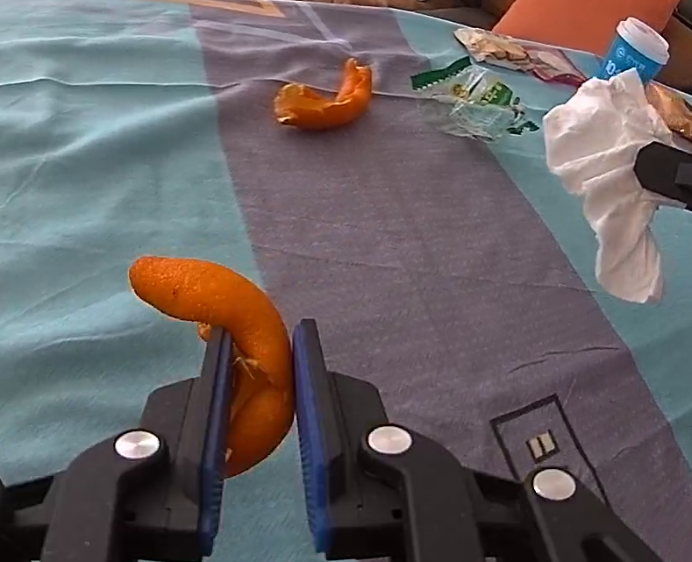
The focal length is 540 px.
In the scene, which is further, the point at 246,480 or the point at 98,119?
the point at 98,119

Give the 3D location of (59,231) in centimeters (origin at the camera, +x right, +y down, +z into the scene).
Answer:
(-10.8, -1.7, 18.3)

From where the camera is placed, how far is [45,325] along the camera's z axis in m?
0.159

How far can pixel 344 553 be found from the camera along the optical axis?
0.241 ft

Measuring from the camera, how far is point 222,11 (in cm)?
33.6

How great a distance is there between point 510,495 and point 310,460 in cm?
3.4

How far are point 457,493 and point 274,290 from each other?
5.41 inches

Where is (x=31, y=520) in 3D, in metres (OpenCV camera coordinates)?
(-0.045, 0.038, 0.065)

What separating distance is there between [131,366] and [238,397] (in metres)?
0.063

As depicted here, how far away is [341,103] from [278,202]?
0.077 meters

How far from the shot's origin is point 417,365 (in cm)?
20.2

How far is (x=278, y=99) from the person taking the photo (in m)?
0.265

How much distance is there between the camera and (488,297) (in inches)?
9.38

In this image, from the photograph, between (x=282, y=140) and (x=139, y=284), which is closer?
(x=139, y=284)

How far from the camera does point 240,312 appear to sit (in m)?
0.125

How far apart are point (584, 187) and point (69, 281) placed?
0.194 m

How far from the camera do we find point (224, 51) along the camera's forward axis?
299 millimetres

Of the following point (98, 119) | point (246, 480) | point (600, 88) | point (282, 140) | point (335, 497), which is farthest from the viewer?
point (282, 140)

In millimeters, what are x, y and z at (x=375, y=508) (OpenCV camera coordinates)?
(5, 34, 76)

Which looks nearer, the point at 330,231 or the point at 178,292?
the point at 178,292

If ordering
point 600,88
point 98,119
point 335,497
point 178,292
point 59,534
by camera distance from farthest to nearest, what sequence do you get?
point 98,119 > point 600,88 > point 178,292 > point 335,497 > point 59,534

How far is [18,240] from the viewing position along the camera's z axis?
0.573 ft

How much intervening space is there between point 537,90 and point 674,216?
0.505ft
